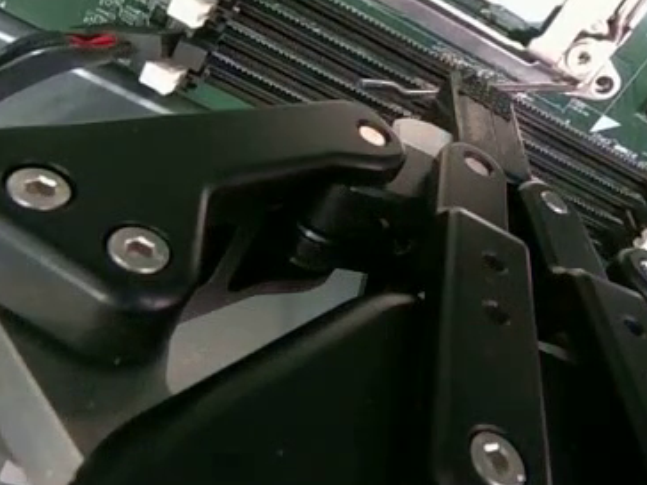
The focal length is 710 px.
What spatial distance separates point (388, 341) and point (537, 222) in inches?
1.78

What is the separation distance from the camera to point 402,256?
0.115 metres

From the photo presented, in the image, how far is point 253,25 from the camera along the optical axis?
18.1 centimetres

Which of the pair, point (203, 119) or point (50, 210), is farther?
point (203, 119)

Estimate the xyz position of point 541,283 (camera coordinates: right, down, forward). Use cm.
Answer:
(3.4, 0.6, 10.9)

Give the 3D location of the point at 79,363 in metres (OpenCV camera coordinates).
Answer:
(-0.024, 0.012, 0.076)

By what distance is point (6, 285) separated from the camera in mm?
75

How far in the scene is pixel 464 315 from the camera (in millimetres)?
83

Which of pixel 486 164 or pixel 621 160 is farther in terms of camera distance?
pixel 621 160

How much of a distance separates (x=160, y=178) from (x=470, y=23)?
0.375ft

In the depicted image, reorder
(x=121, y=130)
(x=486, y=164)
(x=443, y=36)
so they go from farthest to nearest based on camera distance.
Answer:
1. (x=443, y=36)
2. (x=486, y=164)
3. (x=121, y=130)

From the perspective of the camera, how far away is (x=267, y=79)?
0.193m

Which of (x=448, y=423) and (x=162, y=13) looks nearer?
(x=448, y=423)

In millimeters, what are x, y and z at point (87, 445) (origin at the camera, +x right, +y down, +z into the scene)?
(-21, 18, 70)

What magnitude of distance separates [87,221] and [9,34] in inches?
5.37

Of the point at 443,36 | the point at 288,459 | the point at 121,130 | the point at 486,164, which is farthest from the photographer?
the point at 443,36

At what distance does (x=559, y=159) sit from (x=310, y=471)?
155mm

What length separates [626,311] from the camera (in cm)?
9.7

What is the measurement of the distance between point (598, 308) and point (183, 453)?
2.34 inches

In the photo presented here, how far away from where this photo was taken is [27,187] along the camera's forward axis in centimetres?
7.8

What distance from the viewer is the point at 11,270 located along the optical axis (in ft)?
0.242

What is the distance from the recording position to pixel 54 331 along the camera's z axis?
0.249 feet

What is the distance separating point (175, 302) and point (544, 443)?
0.131 ft
